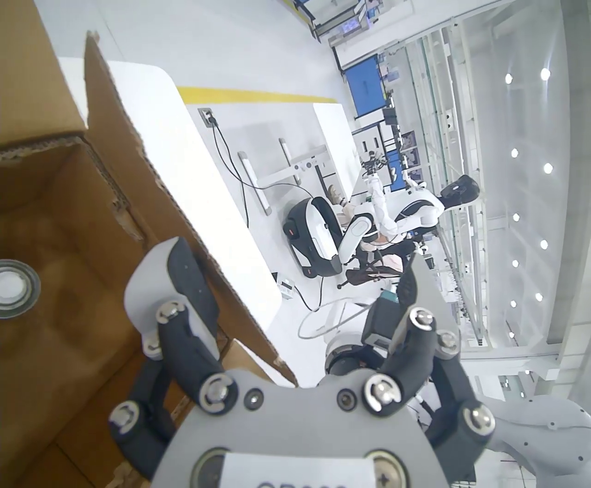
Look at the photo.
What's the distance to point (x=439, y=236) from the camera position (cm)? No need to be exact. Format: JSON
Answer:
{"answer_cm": 594}
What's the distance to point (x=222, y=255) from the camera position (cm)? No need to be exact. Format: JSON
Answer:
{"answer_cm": 46}
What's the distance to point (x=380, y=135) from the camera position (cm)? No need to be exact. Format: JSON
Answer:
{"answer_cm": 252}
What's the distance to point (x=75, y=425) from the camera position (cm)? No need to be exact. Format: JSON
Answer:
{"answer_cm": 21}
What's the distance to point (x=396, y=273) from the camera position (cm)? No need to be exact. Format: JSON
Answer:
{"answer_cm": 257}
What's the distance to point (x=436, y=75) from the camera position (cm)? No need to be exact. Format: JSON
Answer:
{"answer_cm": 491}
